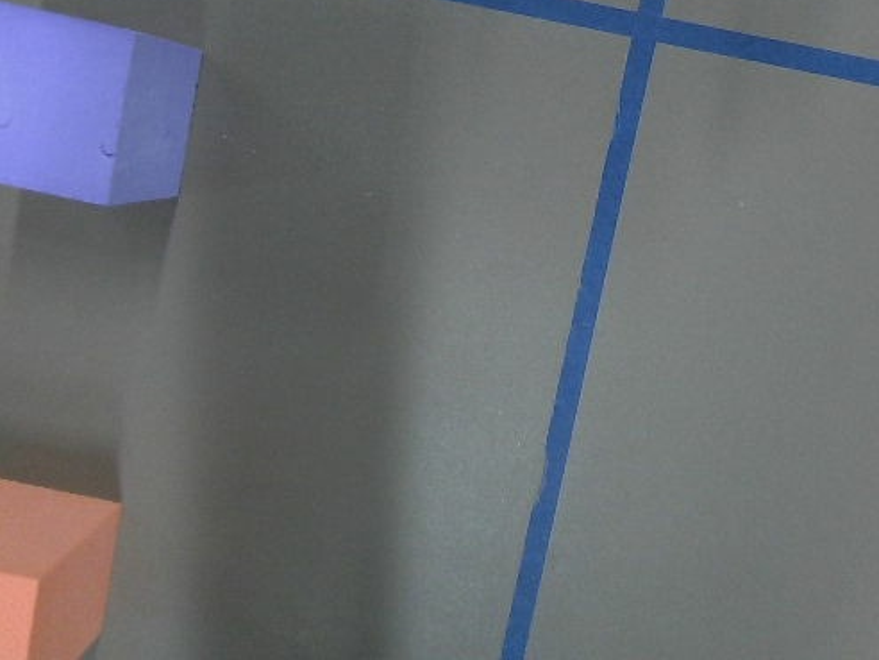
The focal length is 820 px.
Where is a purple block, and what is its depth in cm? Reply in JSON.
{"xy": [66, 106], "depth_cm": 27.6}
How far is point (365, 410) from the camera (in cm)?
34.9
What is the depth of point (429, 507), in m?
0.353
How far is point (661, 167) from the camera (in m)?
0.338
